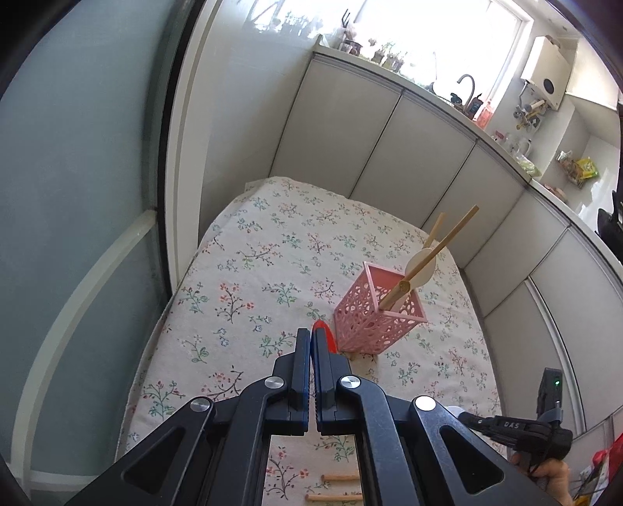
From where this photo was taken, how far away is the pale spoon @ 425,272?
(1) 277 mm (2) 26 mm (3) 127 mm (4) 58 mm
Answer:
(1)
I wonder if the pink perforated holder @ 380,311 is further away from the camera than the spot at 424,192.
(1) No (2) Yes
Answer:
(1)
Estimate the camera's range to the spot at 298,418.
(1) 112 mm (2) 67 mm
Answer:
(2)
Out of the spot at 373,113 and the spot at 143,324, which one is the farther away?
(1) the spot at 143,324 (2) the spot at 373,113
Answer:
(2)
distance the pink perforated holder @ 380,311 and the pale spoon @ 425,272
(1) 88 mm (2) 194 mm
Answer:
(1)
